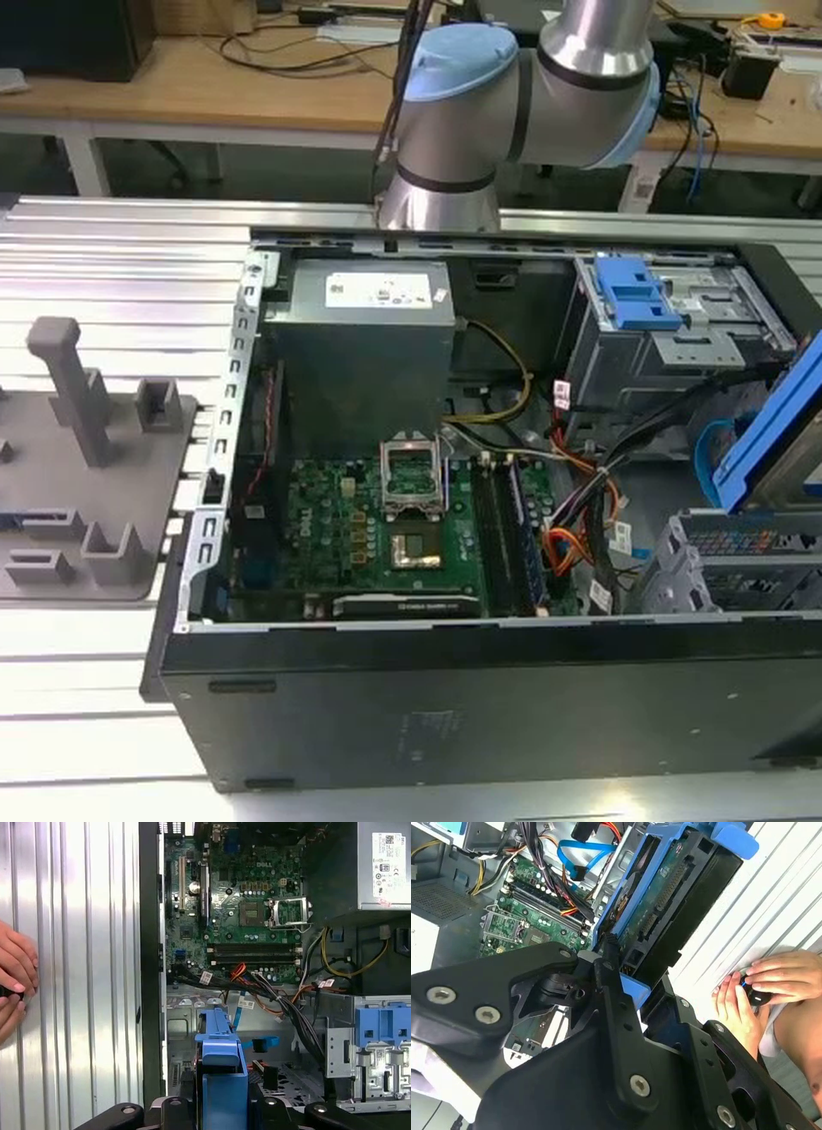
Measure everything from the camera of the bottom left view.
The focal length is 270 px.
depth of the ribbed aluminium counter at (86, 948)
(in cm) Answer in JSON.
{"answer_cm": 46}

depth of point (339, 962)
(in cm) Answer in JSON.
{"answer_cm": 49}

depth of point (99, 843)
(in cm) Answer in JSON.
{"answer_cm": 46}

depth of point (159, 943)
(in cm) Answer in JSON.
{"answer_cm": 30}

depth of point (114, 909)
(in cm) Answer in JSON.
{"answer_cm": 46}

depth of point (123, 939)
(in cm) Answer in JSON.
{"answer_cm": 46}

